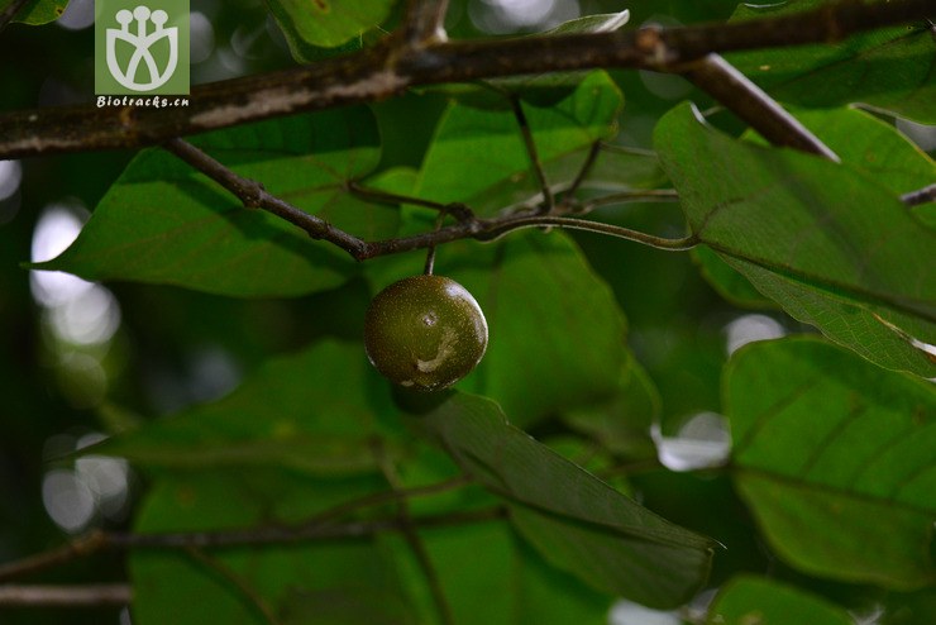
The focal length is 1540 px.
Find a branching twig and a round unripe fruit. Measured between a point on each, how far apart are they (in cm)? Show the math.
Branching twig: pixel (412, 242), depth: about 26.3 cm
Round unripe fruit: pixel (425, 332), depth: about 27.4 cm
Difference across the image: about 1.6 cm
Depth difference = 27.4 - 26.3 = 1.1 cm
Total distance = sqrt(difference across the image^2 + depth difference^2) = sqrt(1.6^2 + 1.1^2) = 1.9 cm
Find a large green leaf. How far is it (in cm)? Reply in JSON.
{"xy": [230, 232], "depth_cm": 32.5}
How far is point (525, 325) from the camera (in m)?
0.415
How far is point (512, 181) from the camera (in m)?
0.363
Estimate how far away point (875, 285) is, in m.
0.246
